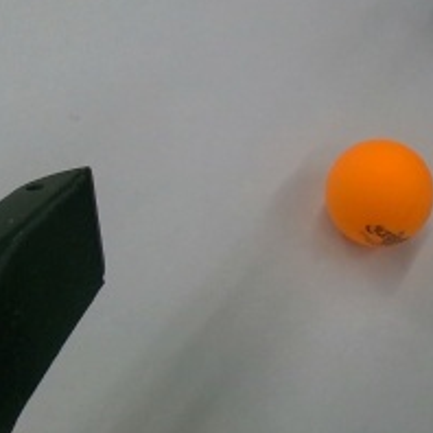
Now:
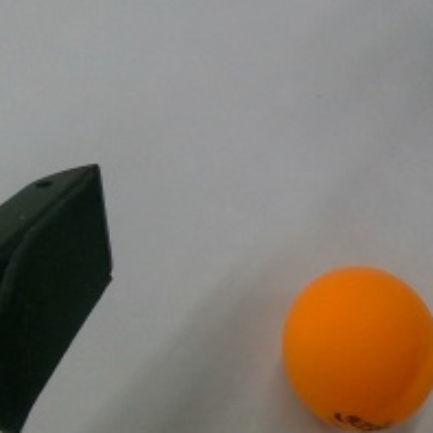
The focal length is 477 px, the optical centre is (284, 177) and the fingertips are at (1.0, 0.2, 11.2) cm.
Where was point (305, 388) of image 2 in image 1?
[344, 212]
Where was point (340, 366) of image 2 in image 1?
[370, 193]
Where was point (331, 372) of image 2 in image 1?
[364, 198]
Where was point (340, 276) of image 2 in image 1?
[365, 144]
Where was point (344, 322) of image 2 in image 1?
[372, 166]
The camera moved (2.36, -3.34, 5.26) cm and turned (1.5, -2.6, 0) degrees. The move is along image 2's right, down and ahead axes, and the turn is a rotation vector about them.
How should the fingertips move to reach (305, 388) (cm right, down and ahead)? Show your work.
In image 1: (344, 212)
Lens distortion: small
Corrected for the turn = (344, 212) rotated by (-1.5, 2.6, 0) degrees = (366, 225)
Disparity in y = 225 - 388 = -163 px
Pixels from centre = 225 - 177 = 48 px
Depth = (focal length * move down - pixels from centre * move ahead) / disparity = (477 * (-3.34) - 48 * 5.26) / (-163) = (-1593.18 - 252.48) / (-163) = -1845.66 / (-163) = 11.3 cm
Right of the camera = (x - centre x) * depth / focal length = (305 - 284) * 11.3 / 477 = 0.5 cm
Down from the camera = (y - centre y) * depth / focal length = (388 - 177) * 11.3 / 477 = 5.0 cm
From the fingertips = (right, down, depth) - fingertips = (0.5, 5.0, 11.3) - (1.0, 0.2, 11.2) = (-0.5, 4.8, 0.1) cm
Between the fingers? no
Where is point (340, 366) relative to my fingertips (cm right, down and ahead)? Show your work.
In image 1: (370, 193)
Lens distortion: small
Corrected for the turn = (370, 193) rotated by (-1.5, 2.6, 0) degrees = (393, 206)
Disparity in y = 206 - 366 = -160 px
Pixels from centre = 206 - 177 = 29 px
Depth = (focal length * move down - pixels from centre * move ahead) / disparity = (477 * (-3.34) - 29 * 5.26) / (-160) = (-1593.18 - 152.54) / (-160) = -1745.72 / (-160) = 10.9 cm
Right of the camera = (x - centre x) * depth / focal length = (340 - 284) * 10.9 / 477 = 1.3 cm
Down from the camera = (y - centre y) * depth / focal length = (366 - 177) * 10.9 / 477 = 4.3 cm
From the fingertips = (right, down, depth) - fingertips = (1.3, 4.3, 10.9) - (1.0, 0.2, 11.2) = (0.3, 4.1, -0.3) cm
Between the fingers? no
